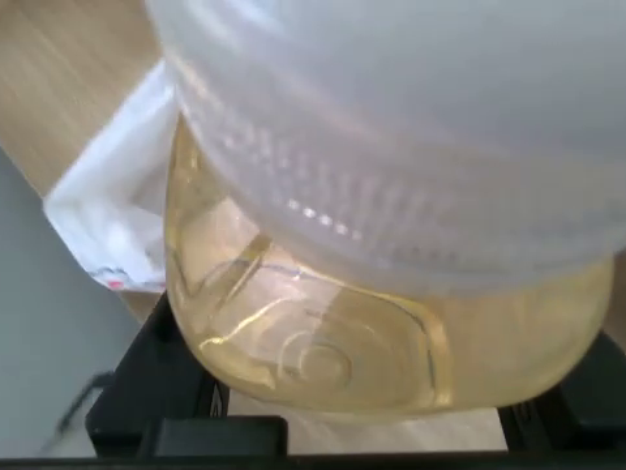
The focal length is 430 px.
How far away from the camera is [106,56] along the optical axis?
551mm

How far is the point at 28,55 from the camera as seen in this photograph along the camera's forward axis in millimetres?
565

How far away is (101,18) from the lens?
57.7 centimetres

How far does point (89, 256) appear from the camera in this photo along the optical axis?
35.9 centimetres

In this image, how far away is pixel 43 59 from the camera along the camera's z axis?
1.834 ft

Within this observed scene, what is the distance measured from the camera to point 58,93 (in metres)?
0.537

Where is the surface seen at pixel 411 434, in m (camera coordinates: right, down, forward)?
(0.085, 0.172, 0.367)

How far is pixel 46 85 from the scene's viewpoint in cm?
54.3

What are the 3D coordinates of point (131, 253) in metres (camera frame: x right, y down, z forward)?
(-0.173, 0.018, 0.402)

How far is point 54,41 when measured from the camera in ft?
1.871

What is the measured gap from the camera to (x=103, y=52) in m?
0.555

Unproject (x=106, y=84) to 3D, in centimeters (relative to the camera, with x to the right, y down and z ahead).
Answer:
(-26.2, -19.1, 53.5)
